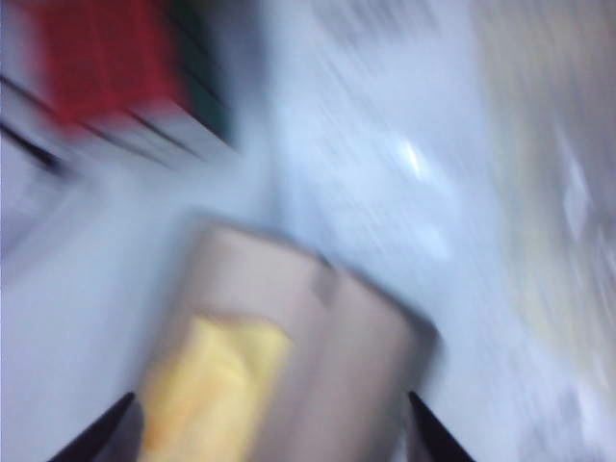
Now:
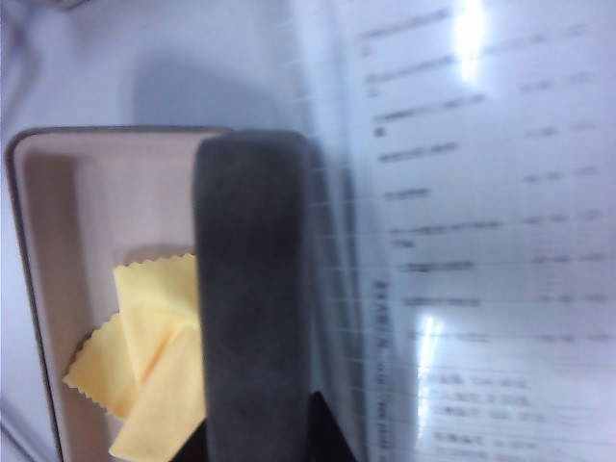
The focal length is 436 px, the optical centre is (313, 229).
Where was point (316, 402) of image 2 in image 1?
on the gripper
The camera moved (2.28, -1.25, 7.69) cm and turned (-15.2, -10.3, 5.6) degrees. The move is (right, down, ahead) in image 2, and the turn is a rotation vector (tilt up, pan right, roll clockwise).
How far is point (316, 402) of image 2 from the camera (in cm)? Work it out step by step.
Same point in image 1: it moves with the camera, so can't triangulate
Estimated depth: about 9.0 cm
